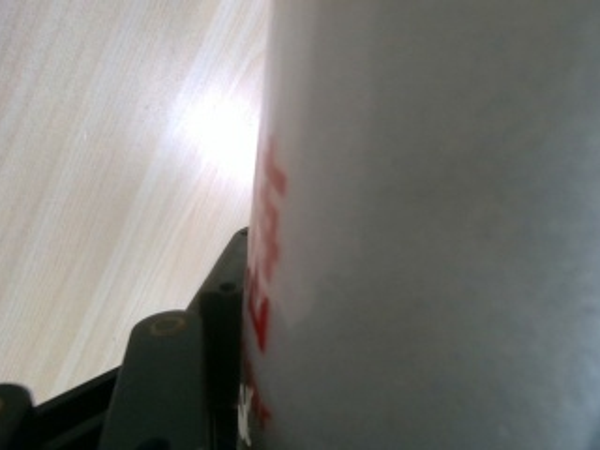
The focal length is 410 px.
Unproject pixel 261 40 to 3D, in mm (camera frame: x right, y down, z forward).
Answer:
(-26, -128, 283)

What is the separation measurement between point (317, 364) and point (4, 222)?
0.161 metres

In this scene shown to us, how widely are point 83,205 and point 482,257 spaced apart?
0.645ft

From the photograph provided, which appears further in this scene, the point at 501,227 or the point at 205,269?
the point at 205,269

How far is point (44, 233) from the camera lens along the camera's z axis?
187mm

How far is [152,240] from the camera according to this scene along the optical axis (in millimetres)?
265

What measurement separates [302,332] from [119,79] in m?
0.171

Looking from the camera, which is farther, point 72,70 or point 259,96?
point 259,96

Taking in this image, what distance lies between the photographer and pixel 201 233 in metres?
0.320

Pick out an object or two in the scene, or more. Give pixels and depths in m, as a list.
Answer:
- bag [495, 233]: 0.049 m

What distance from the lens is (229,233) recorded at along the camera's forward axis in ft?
1.208

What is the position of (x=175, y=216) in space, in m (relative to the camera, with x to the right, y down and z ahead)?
(-0.082, -0.006, 0.276)

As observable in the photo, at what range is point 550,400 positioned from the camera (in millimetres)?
51

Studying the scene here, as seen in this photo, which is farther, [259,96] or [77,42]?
[259,96]

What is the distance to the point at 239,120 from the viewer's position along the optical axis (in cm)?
30.1

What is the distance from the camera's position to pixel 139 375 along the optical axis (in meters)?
0.069

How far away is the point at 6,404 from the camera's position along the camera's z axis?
0.225ft

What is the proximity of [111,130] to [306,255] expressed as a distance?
0.170m
